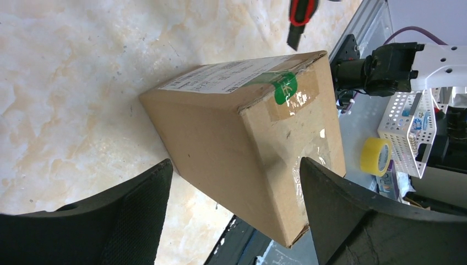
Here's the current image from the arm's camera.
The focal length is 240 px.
> Right or left — which way should the gripper go to line up with the white barcode label?
left
> Does the straight-line distance between the gripper's fingertips and the box at pixel (244, 114) exceed 0.077 m?
no
